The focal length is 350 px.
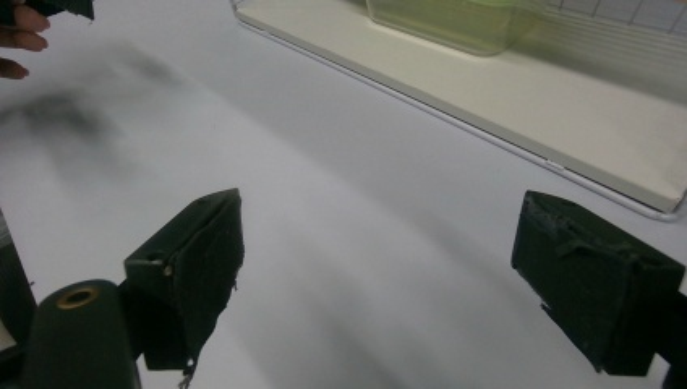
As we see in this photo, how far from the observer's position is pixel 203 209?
0.08 meters

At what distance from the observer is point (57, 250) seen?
20.9 centimetres

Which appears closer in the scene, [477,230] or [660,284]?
[660,284]

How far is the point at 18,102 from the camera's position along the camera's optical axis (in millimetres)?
320

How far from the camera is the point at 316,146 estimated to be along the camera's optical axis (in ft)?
0.79

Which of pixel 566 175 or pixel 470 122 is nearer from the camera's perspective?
pixel 566 175

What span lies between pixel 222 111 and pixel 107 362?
0.840 ft

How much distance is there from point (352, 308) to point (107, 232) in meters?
0.16

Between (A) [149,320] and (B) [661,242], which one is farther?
(B) [661,242]

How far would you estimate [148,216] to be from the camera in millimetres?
218

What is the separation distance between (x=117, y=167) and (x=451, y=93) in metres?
0.24

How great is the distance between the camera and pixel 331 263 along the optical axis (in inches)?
7.30

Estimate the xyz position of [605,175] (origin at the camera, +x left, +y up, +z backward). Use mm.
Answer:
(-141, 10, -187)

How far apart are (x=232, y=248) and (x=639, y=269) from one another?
82 mm

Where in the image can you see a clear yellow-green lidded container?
(444, 21)

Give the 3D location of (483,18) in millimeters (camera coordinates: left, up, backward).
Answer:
(-97, 121, -239)

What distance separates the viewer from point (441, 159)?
22.2cm

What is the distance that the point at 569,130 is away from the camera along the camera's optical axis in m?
0.21
